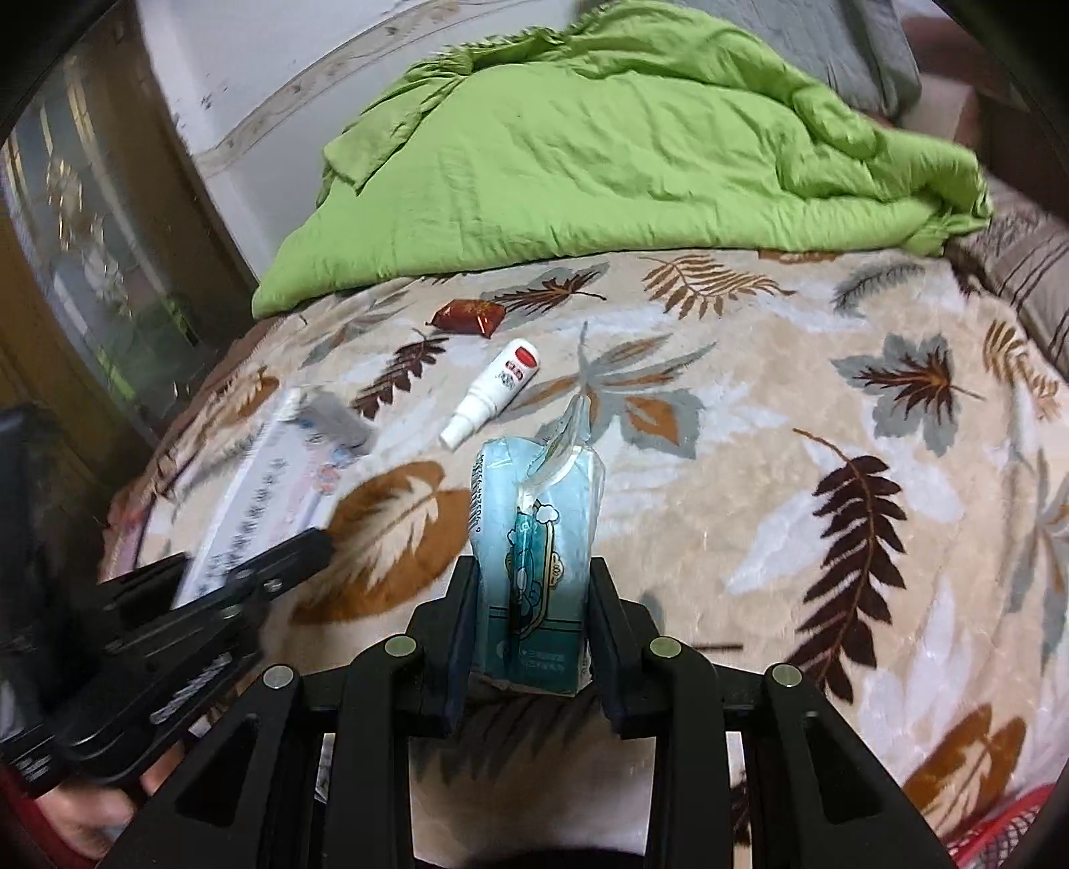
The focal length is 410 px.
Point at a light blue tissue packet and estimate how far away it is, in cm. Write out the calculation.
Pixel: (535, 529)
Opposite edges: (470, 538), (591, 546)
Apparent size = sqrt((591 - 470)^2 + (546 - 538)^2) = 121 px
True size ≈ 3.5 cm
Distance = focal length * true size / apparent size = 410 * 3.5 / 121 = 11.9 cm
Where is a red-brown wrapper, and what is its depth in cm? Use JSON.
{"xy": [468, 316], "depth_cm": 36.9}
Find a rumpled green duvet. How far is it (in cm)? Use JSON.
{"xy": [602, 148], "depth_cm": 43.1}
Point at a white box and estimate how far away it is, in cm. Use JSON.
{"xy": [268, 482], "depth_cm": 14.1}
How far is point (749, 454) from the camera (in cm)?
20.6
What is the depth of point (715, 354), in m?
0.265
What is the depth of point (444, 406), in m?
0.316
